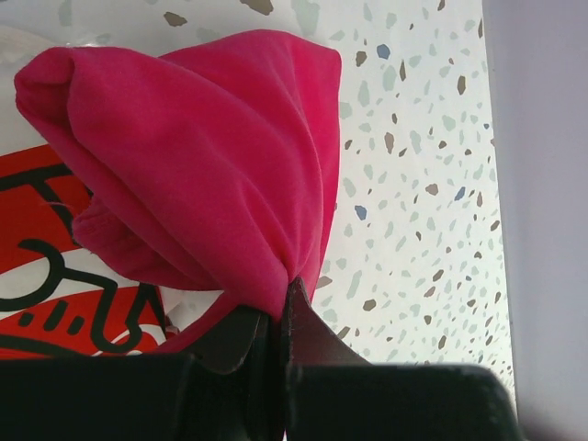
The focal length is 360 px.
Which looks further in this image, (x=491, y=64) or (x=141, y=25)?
(x=491, y=64)

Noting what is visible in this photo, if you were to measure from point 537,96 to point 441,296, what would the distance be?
0.260 m

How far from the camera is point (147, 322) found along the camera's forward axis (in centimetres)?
22.8

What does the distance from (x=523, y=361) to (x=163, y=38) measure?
2.522ft

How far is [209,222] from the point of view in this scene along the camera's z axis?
0.362ft

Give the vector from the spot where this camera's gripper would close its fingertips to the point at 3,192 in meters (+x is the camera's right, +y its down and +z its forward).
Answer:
(-0.145, -0.040, 0.035)

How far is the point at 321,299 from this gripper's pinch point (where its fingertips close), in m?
0.210

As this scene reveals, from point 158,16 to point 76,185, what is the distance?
115 mm

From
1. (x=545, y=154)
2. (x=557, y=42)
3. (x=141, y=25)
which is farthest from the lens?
(x=545, y=154)

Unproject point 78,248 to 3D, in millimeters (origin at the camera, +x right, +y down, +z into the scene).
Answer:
(-129, 15, 206)

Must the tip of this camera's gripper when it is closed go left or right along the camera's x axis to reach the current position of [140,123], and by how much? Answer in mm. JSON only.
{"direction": "left", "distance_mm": 44}

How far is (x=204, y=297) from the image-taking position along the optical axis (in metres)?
0.284

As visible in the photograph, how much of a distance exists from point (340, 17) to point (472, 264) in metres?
0.356

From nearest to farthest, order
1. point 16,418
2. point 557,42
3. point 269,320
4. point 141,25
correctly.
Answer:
point 16,418 < point 269,320 < point 141,25 < point 557,42

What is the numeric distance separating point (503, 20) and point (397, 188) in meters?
0.219

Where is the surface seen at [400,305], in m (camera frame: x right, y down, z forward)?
(0.118, 0.096, 0.420)

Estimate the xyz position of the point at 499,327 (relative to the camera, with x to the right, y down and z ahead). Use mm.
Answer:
(322, 168, 573)

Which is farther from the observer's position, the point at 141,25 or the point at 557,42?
the point at 557,42

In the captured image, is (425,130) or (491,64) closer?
(425,130)

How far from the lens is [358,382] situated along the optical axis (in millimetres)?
32

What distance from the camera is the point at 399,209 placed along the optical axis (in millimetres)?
376

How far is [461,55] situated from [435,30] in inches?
1.85

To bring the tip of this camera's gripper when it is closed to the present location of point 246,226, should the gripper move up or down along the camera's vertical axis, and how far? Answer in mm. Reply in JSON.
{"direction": "up", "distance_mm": 23}

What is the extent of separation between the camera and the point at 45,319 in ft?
0.675

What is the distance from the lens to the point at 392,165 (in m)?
0.355

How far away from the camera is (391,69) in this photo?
12.76 inches

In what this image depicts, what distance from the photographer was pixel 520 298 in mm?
589
